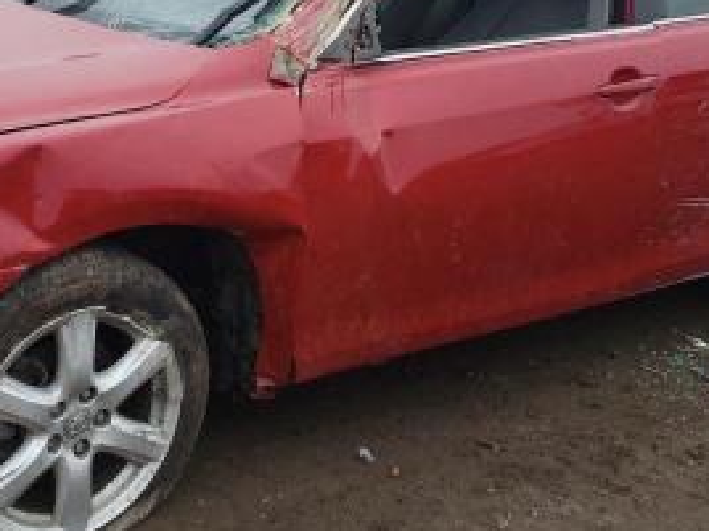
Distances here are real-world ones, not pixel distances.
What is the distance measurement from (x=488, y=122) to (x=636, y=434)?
110 centimetres

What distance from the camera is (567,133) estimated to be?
3.68 m

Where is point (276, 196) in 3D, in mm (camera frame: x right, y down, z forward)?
(-176, -155, 3067)

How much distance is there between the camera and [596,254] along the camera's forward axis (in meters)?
3.95

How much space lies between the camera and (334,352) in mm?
3364

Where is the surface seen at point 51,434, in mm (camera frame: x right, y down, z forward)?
(-647, 362, 2905)

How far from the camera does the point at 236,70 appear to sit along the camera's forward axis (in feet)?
10.0

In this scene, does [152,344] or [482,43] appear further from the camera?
[482,43]

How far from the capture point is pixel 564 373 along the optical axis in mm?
4377

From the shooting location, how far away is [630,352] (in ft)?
15.1

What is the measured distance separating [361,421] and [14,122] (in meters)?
1.56

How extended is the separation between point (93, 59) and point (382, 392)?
152 centimetres

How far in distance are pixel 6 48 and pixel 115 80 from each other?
0.30m

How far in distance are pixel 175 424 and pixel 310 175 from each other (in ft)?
2.13

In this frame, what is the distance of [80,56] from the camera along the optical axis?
299 cm

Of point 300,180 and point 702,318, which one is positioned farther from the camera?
point 702,318

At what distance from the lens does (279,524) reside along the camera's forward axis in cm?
330

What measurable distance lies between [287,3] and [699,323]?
234cm

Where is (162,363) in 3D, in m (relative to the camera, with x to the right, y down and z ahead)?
(-0.43, 0.22, 3.05)

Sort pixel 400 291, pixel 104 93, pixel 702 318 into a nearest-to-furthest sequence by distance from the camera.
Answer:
pixel 104 93
pixel 400 291
pixel 702 318

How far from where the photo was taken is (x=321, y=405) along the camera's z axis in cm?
394

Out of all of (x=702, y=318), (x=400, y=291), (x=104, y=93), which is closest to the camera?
(x=104, y=93)

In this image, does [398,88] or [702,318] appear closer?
[398,88]
